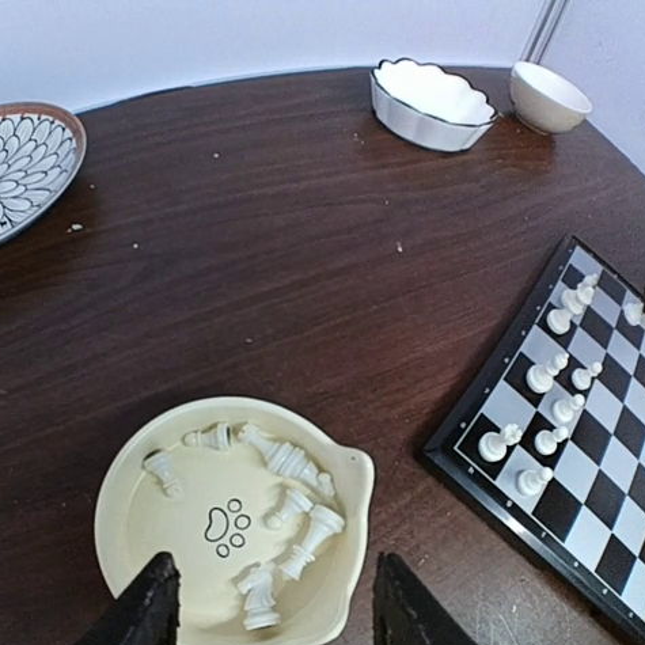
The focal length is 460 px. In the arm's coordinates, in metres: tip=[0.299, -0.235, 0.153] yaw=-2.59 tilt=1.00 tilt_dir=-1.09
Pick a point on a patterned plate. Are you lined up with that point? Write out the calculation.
Patterned plate: pixel (30, 143)
Spot straight below the gripper: (250, 590)
Error right in the image ~ -0.219 m
Error up in the image ~ 0.341 m
Image right, in the arm's axes = (cos(yaw), sin(yaw)) = (cos(-2.59), sin(-2.59)) = (-0.852, -0.524)
Image up, in the arm's axes = (-sin(yaw), cos(yaw)) = (0.524, -0.852)
Move = error right * image right + error up * image up = -0.219 * (-0.852, -0.524) + 0.341 * (0.524, -0.852) = (0.365, -0.176) m
Target = tip + move = (0.299, -0.235) + (0.365, -0.176) = (0.664, -0.411) m
Distance to move = sqrt(0.365**2 + (-0.176)**2) = 0.405 m
Lined up (within 0.02 m)? 0.405 >= 0.02, so no
